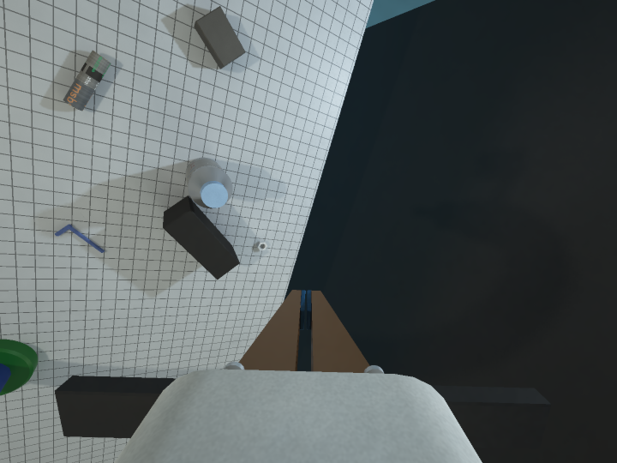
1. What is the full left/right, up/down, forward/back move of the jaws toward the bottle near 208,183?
left by 116 mm, then up by 51 mm, then forward by 189 mm
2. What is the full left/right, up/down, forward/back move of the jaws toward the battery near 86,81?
left by 247 mm, then up by 163 mm, then forward by 199 mm
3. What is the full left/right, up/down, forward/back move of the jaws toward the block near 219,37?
left by 108 mm, then up by 225 mm, then forward by 241 mm
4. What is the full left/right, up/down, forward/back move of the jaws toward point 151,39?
left by 189 mm, then up by 220 mm, then forward by 234 mm
